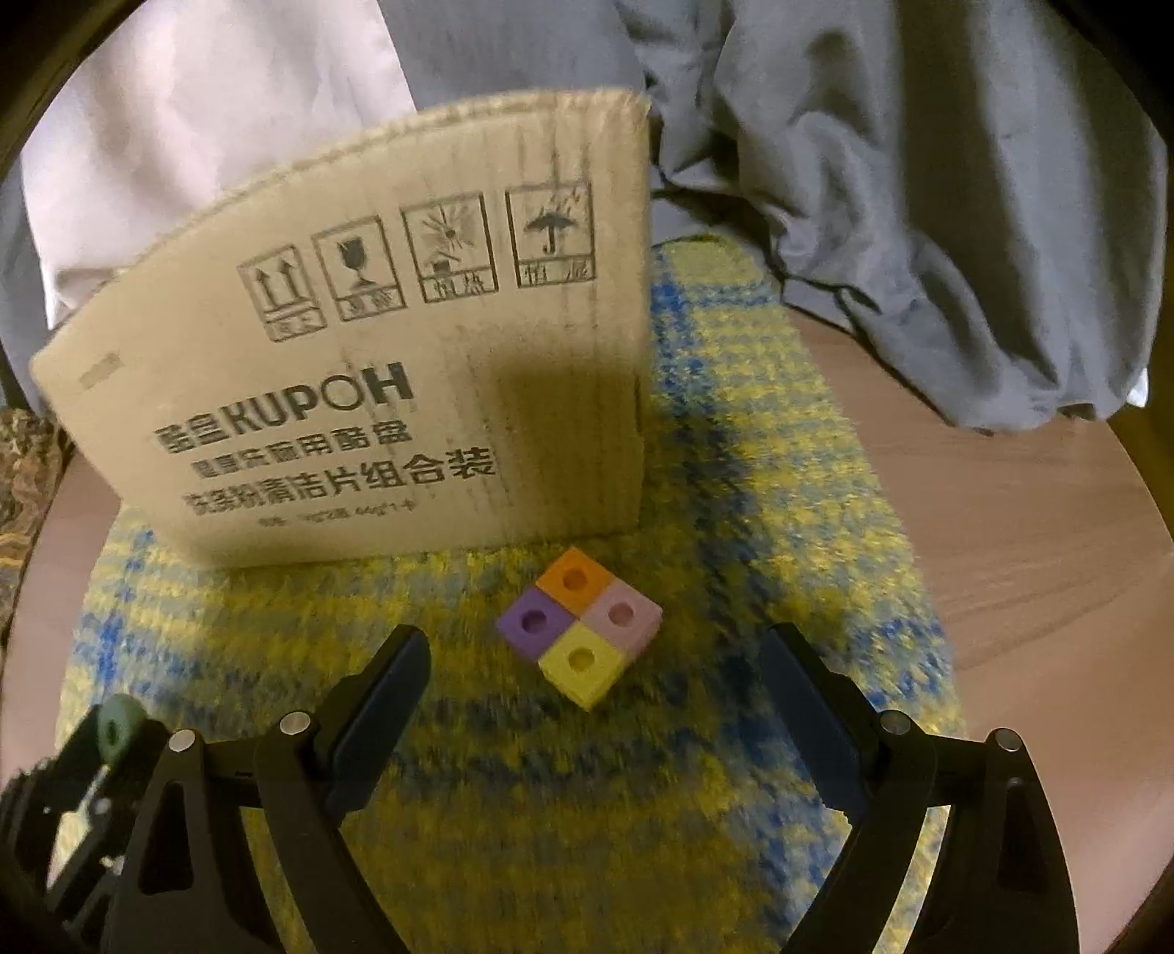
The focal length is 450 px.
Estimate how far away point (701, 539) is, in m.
0.18
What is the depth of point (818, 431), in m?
0.21
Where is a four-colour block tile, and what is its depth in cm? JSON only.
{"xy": [536, 621], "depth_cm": 14.5}
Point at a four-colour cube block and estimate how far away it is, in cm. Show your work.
Position in the image: (580, 621)
Opposite edges: (535, 584), (628, 664)
Size in the image = sqrt((628 - 535)**2 + (664 - 584)**2) = 123 px
True size ~ 4.1 cm
Depth = focal length * true size / size in the image = 450 * 4.1 / 123 = 15.0 cm
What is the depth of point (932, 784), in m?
0.05
